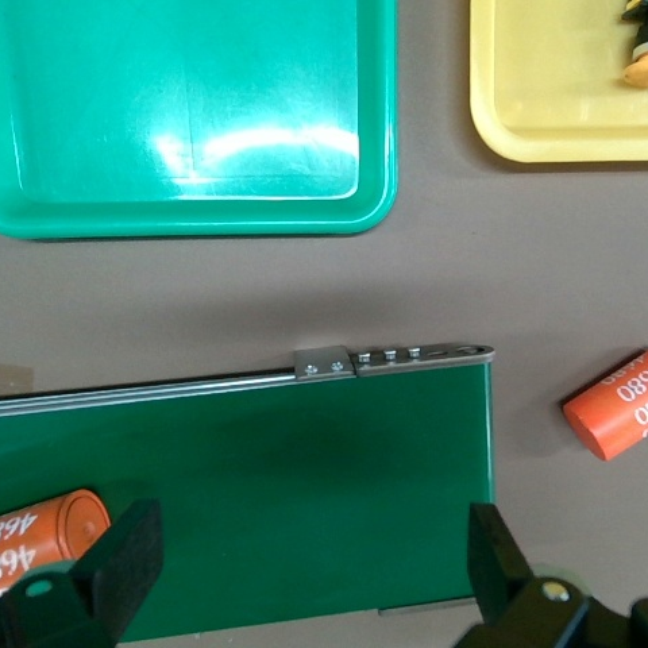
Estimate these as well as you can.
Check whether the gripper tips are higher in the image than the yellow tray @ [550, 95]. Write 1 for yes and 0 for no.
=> 0
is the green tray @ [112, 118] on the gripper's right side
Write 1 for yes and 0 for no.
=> 0
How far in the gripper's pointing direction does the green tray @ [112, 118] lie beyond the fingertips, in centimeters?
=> 17.8cm
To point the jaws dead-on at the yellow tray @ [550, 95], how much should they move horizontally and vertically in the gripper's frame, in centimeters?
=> right: 14.0cm, then up: 18.8cm
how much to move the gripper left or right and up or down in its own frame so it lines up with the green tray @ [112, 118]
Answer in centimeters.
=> left: 13.7cm, then up: 16.9cm
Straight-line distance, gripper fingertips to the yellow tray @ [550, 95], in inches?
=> 12.0in
